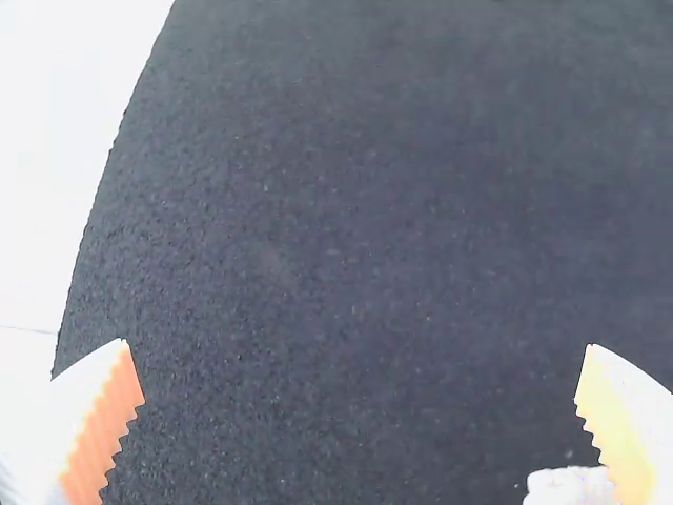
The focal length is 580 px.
Under 500 millimetres from the camera, the surface at column 341, row 355?
=> yes
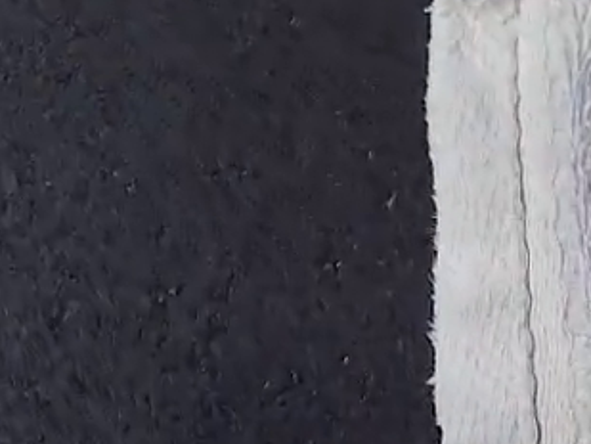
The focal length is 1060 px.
Under 69 millimetres from the camera, the surface at column 471, row 221?
=> no
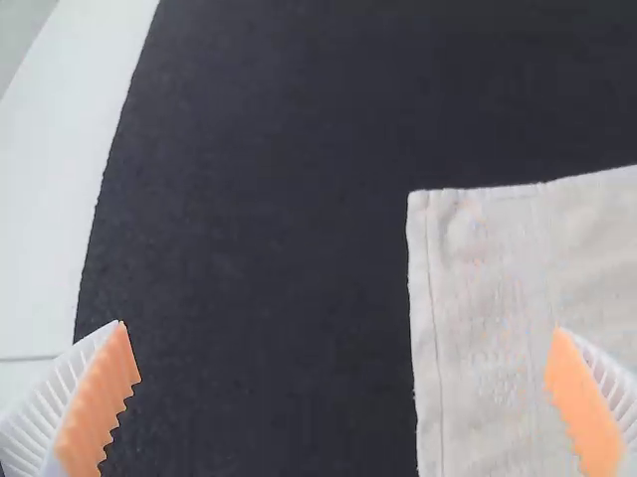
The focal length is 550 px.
Under 130 millimetres from the camera, the surface at column 224, row 367?
=> no
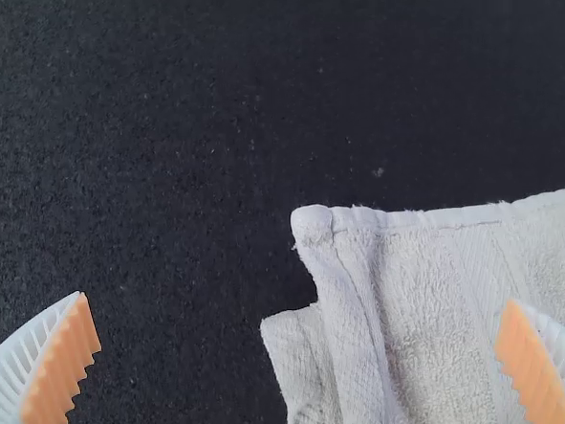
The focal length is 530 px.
Under 200 millimetres from the camera, the surface at column 54, row 314?
=> yes
